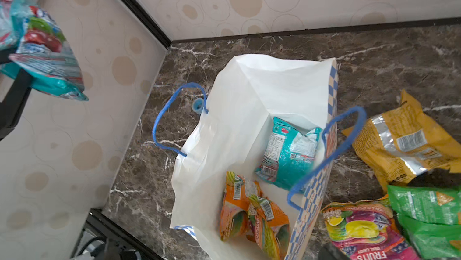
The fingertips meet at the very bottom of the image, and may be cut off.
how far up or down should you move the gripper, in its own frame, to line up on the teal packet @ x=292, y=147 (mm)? 136 millimetres down
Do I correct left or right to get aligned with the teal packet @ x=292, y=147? right
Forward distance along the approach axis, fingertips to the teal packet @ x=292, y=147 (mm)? 344 millimetres
